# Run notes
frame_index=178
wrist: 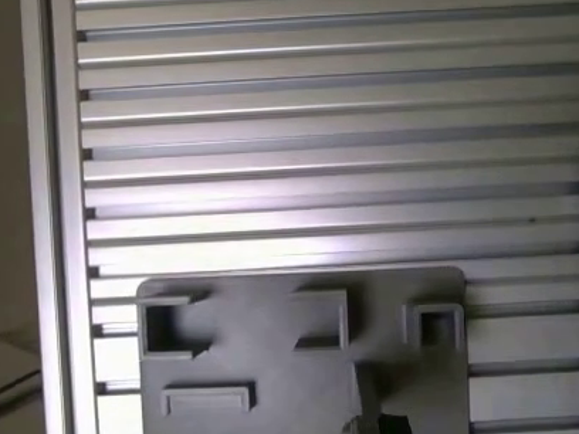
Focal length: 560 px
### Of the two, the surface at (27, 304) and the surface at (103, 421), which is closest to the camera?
The surface at (103, 421) is nearer.

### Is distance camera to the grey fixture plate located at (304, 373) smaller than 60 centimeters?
Yes.

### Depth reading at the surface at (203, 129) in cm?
38.6 centimeters, roughly.

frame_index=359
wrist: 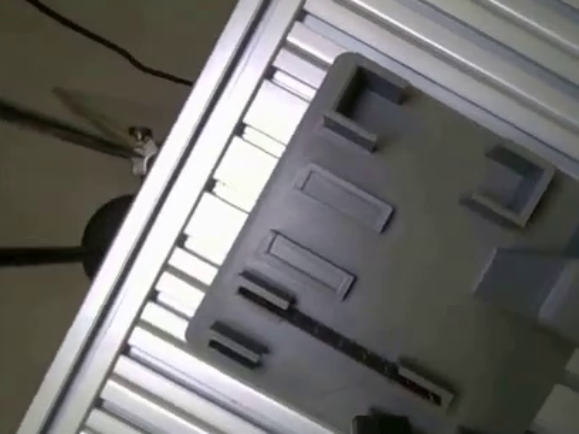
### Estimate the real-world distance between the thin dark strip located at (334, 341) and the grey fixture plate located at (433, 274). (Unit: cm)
Looks like 7.3 centimeters.

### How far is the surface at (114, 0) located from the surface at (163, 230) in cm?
They're about 97.3 centimeters apart.

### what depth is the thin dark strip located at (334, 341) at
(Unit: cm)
I'd estimate 33.8 centimeters.

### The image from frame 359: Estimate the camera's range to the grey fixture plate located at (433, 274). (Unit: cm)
33.6 centimeters.

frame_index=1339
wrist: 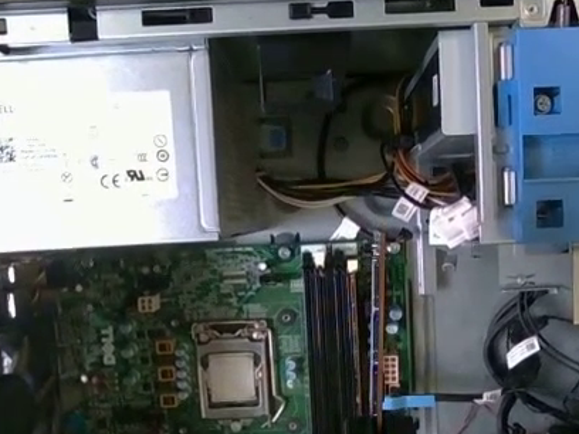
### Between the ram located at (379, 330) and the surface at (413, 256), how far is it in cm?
approx 5.7 centimeters

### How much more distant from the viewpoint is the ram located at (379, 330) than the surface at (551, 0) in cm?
Approximately 14.4 centimeters.

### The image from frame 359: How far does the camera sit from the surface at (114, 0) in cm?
Somewhere near 118.8 centimeters.

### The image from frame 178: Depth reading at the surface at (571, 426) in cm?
Around 35.2 centimeters.

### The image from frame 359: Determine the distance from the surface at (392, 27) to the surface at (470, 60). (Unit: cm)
~5.2 centimeters

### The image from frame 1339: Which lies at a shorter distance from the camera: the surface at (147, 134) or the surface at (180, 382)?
The surface at (147, 134).

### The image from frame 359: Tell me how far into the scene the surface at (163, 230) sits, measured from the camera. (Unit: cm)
Somewhere near 36.2 centimeters.

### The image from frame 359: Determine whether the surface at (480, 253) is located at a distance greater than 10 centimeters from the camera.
Yes.

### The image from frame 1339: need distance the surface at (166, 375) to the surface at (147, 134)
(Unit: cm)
20.0 centimeters or so.

